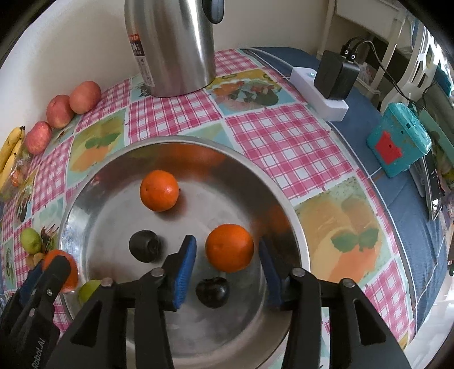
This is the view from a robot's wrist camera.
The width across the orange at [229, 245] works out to 34 millimetres.
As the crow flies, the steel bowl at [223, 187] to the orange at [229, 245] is 60 millimetres.
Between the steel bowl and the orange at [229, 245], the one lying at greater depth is the steel bowl.
